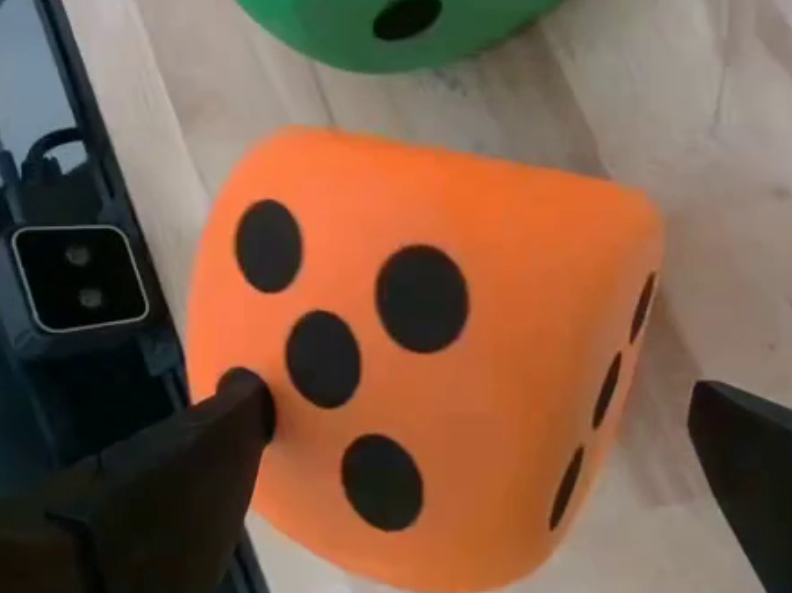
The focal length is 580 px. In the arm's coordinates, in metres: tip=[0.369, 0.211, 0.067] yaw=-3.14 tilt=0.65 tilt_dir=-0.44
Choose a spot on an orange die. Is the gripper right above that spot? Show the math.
Orange die: pixel (417, 356)
Going straight down, the gripper lands at: (474, 406)
Error right in the image ≈ 0.001 m
Error up in the image ≈ 0.013 m
Image right, in the arm's axes = (cos(yaw), sin(yaw)) = (cos(-3.14), sin(-3.14)) = (-1.000, -0.002)
Image up, in the arm's axes = (-sin(yaw), cos(yaw)) = (0.002, -1.000)
Move = error right × image right + error up × image up = 0.001 × (-1.000, -0.002) + 0.013 × (0.002, -1.000) = (-0.001, -0.013) m
Target = tip + move = (0.369, 0.211) + (-0.001, -0.013) = (0.368, 0.198) m
Length of the move = √((-0.001)² + (-0.013)²) = 0.013 m
Lined up (within 0.02 m)? 0.013 < 0.02, so yes
